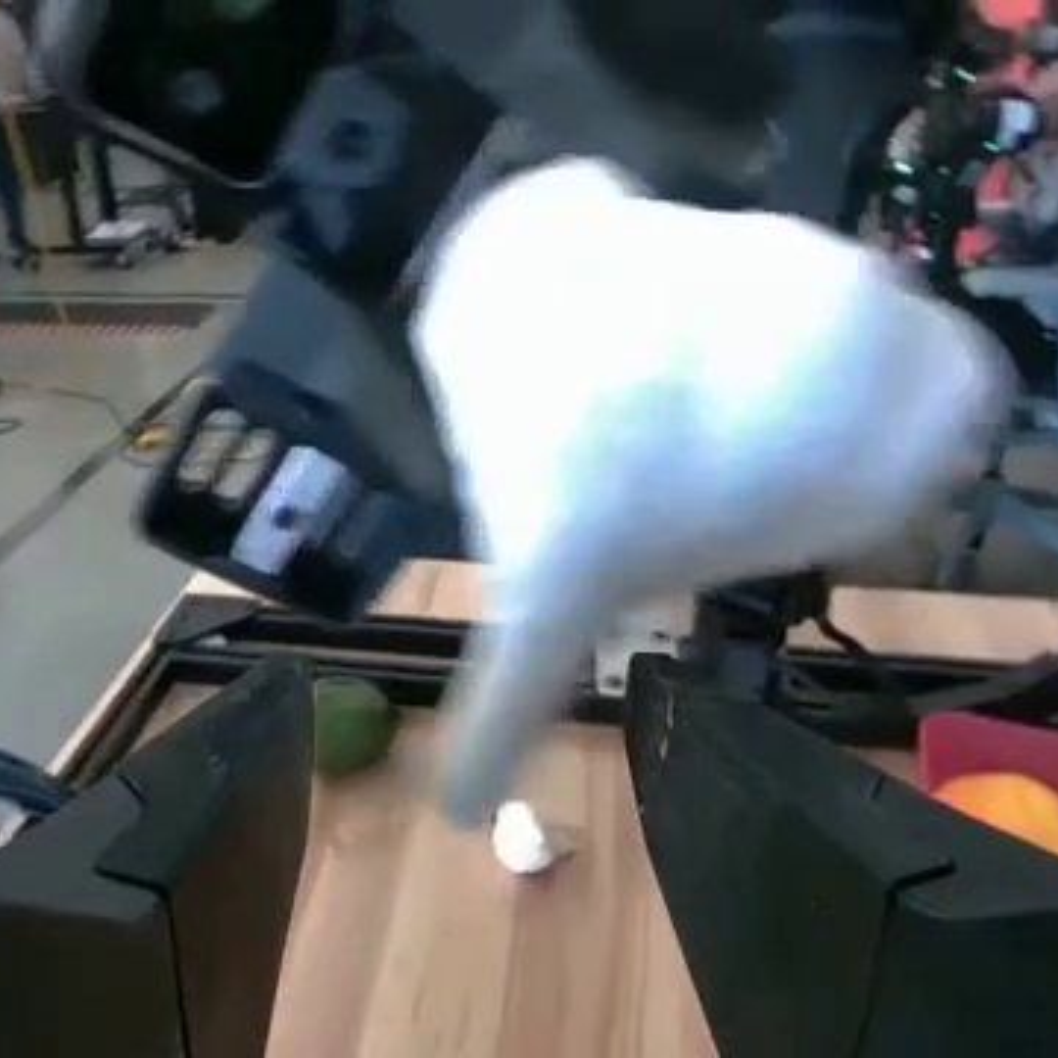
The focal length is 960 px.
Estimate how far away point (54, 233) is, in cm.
538.0
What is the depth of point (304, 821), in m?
0.10
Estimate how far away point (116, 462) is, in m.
3.21
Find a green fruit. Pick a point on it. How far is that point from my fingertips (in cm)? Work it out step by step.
Where the fingertips would meet: at (482, 703), depth ≈ 11.0 cm
Green fruit: at (360, 718), depth ≈ 54.7 cm
Forward = object depth - fingertip depth = 54.7 - 11.0 = 43.7 cm
Right of the fingertips ≈ -3.0 cm
Down from the fingertips ≈ 8.5 cm
Straight-line distance = sqrt(forward^2 + right^2 + down^2) = sqrt(43.7^2 + (-3.0)^2 + 8.5^2) = 44.6 cm
